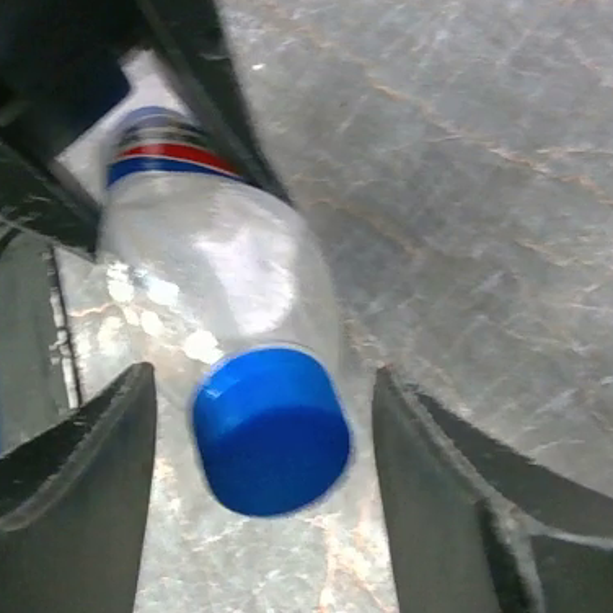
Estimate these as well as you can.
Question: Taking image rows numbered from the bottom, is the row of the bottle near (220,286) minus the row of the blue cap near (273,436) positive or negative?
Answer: positive

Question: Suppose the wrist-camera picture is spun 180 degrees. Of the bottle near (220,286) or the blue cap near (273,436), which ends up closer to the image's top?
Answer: the blue cap

